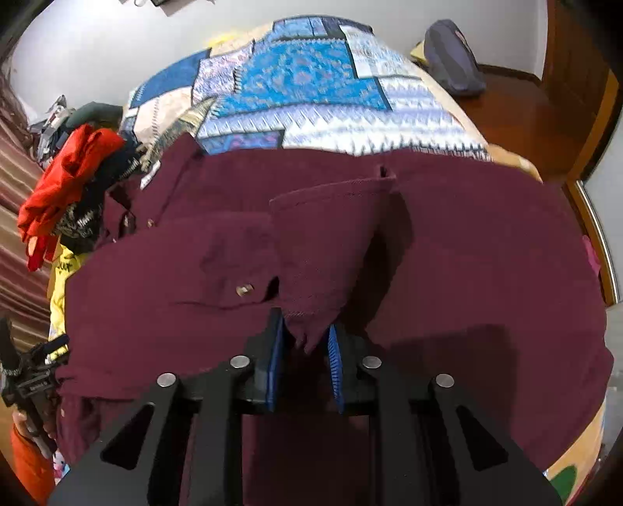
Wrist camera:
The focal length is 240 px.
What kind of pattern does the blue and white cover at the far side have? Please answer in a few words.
Patchwork with ornate printed designs
Estimate the camera's range to the bed at pixel 311,78. I need it in centimetres.
roughly 32.0 centimetres
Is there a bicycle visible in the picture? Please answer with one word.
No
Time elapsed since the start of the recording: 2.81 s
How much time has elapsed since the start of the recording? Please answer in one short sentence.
The elapsed time is 2.81 s.
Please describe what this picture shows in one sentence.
A black two-fingered gripper is positioned at a maroon garment spread over a surface, with a blue and white patchwork cover, a pile of clothing and a grey bag in the background.
In three-dimensional space, how far apart are the bed at pixel 311,78 and the spot at 243,166? I need it in centimetres.
roughly 25.3 centimetres
Need depth of the spot at 491,382 from the camera. I need it in centimetres.
roughly 9.6 centimetres
